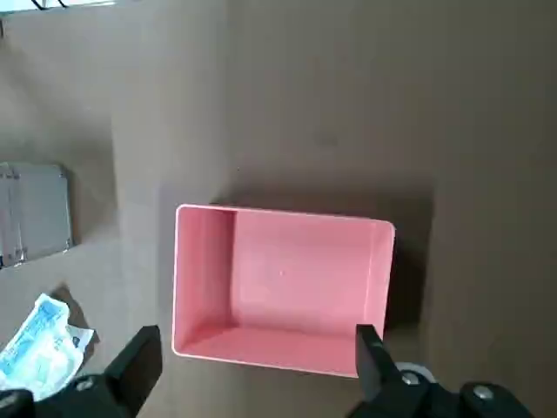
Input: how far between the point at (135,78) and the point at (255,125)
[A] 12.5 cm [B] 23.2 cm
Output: B
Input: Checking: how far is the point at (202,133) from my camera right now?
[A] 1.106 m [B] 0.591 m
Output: B
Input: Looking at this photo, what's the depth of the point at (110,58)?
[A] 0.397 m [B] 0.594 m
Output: B
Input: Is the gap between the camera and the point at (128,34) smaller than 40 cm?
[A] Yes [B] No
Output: B
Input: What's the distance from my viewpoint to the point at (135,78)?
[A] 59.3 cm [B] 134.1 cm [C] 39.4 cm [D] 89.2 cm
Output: A
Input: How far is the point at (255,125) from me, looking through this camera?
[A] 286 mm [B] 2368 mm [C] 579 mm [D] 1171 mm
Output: C
